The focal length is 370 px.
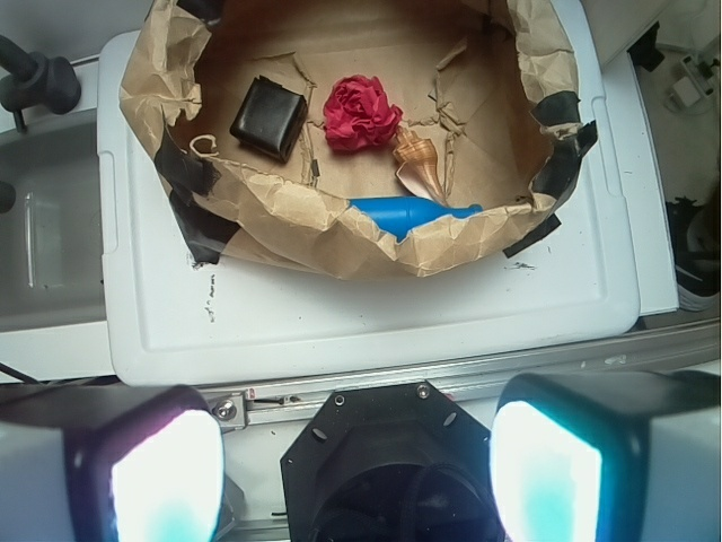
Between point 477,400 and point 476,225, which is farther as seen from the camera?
point 477,400

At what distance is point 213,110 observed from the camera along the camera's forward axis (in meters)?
0.30

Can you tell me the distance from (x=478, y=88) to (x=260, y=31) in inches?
7.42

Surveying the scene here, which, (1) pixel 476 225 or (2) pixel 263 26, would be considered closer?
(1) pixel 476 225

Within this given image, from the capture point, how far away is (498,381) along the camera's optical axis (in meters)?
0.30

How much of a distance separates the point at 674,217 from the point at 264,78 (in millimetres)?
370

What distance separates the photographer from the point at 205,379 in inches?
11.95

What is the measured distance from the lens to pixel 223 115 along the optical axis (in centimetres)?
30.3

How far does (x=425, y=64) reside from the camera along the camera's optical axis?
0.30m

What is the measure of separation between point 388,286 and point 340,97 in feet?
0.50

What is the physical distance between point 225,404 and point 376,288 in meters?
0.16

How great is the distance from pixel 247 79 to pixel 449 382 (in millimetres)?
301

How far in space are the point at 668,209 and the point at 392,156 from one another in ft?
0.82

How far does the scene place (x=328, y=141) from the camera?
0.974 feet

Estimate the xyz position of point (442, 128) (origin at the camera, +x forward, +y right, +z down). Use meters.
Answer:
(0.300, 0.081, -0.121)

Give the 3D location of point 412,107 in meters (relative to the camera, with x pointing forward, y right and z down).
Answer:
(0.301, 0.057, -0.138)

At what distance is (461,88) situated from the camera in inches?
11.79

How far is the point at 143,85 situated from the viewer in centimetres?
20.1

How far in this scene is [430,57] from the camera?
30.3 cm

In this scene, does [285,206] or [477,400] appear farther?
[477,400]

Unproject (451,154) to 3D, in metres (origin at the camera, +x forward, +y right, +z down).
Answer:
(0.297, 0.088, -0.099)
